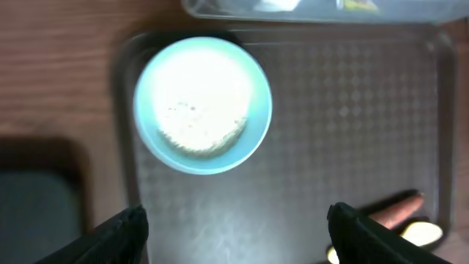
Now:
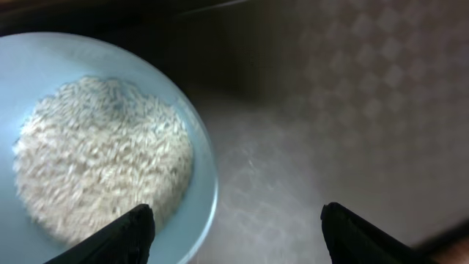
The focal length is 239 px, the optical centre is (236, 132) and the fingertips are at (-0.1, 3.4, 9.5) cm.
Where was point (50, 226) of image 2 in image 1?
[168, 136]
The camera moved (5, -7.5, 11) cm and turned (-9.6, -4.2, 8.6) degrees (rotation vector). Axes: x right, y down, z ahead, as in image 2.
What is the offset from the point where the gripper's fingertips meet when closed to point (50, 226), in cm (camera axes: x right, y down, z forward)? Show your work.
In image 1: (168, 136)
Lens distortion: small
Corrected for the turn = (168, 136) rotated by (9.6, 4.2, -8.6) degrees = (184, 105)
Shift in x = 184 - 50 = 134 px
Pixels from centre = 184 - 236 = -52 px
Depth = (focal length * move right - pixels from centre * move ahead) / shift = (239 * 5 - (-52) * 11) / 134 = (1195 - (-572)) / 134 = 1767 / 134 = 13.2 cm
Right of the camera ≈ -10.4 cm
Down from the camera ≈ 5.3 cm
From the fingertips = (right, down, depth) - fingertips = (-10.4, 5.3, 13.2) - (-0.1, 3.4, 9.5) = (-10.3, 1.9, 3.7) cm
Between the fingers? no
